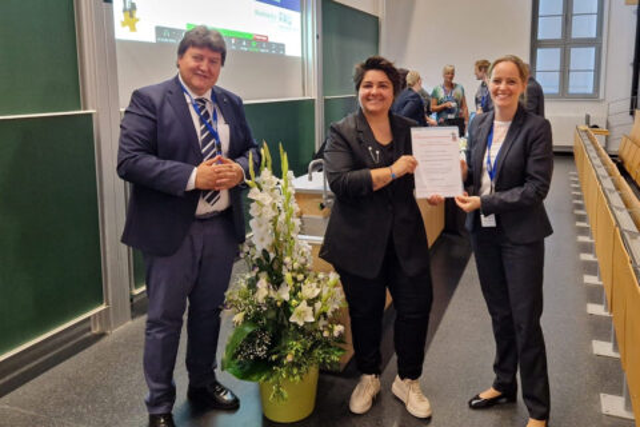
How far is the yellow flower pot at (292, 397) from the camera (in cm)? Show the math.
Edges: (259, 391), (317, 391)
True span: about 24.3 cm
Span in pixels = 317 - 259 = 58 px
Focal length: about 590 px
Depth = focal length * true span / span in pixels = 590 * 24.3 / 58 = 247.2 cm
